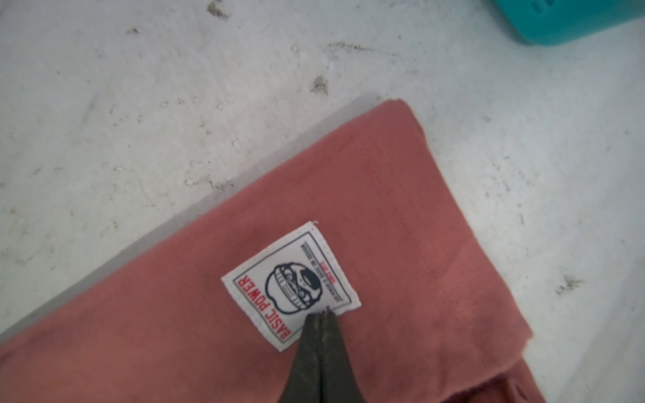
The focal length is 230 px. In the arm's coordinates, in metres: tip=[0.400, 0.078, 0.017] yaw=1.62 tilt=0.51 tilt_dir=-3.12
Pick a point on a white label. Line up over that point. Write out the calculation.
White label: at (291, 285)
Going straight down, the gripper lands at: (319, 322)
Error right in the picture: about -0.012 m
Error up in the picture: about 0.018 m
Picture right, in the arm's axes = (cos(yaw), sin(yaw)) = (cos(1.62), sin(1.62)) = (-0.049, 0.999)
Picture up, in the arm's axes = (-sin(yaw), cos(yaw)) = (-0.999, -0.049)
Move = error right * picture right + error up * picture up = -0.012 * (-0.049, 0.999) + 0.018 * (-0.999, -0.049) = (-0.017, -0.013) m
Target = tip + move = (0.400, 0.078) + (-0.017, -0.013) = (0.383, 0.065) m
Length of the move = sqrt((-0.017)^2 + (-0.013)^2) = 0.021 m
Lined up already (within 0.02 m)? 0.021 >= 0.02, so no
